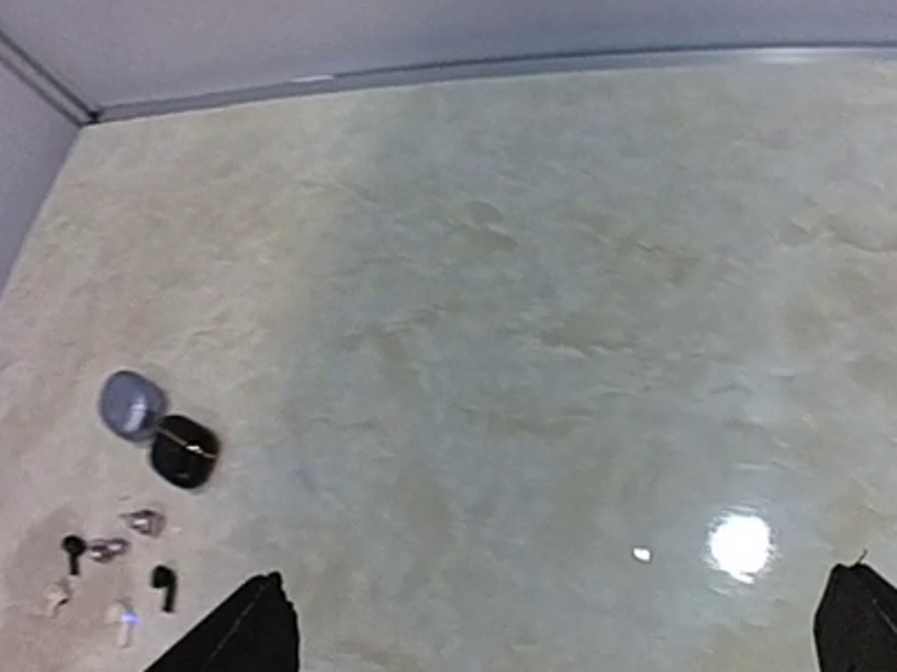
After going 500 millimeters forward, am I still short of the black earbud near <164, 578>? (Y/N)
N

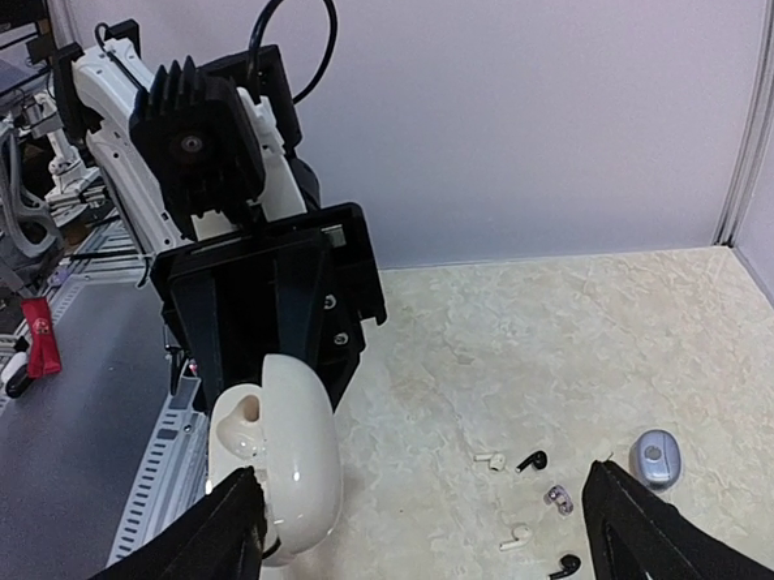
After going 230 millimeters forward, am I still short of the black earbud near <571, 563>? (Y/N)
N

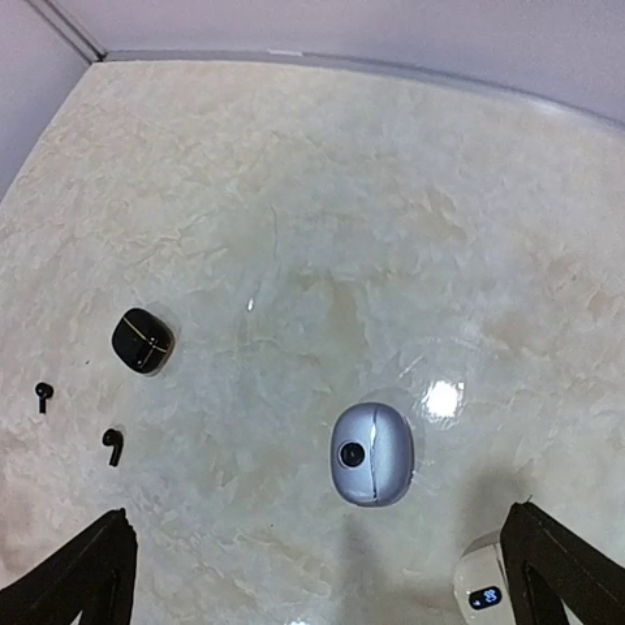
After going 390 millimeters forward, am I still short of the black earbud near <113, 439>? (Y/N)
N

